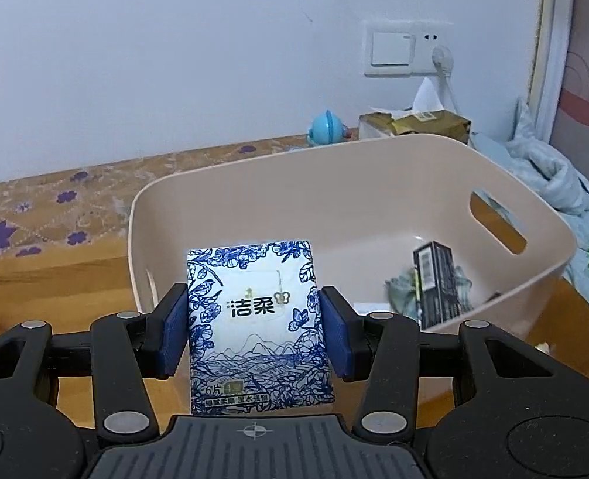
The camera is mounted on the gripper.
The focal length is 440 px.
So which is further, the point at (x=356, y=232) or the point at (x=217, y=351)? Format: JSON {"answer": "point at (x=356, y=232)"}
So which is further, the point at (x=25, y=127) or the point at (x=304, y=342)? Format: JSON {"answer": "point at (x=25, y=127)"}
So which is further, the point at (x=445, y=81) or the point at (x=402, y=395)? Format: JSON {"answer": "point at (x=445, y=81)"}
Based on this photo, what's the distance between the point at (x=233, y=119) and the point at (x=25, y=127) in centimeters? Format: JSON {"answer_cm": 31.1}
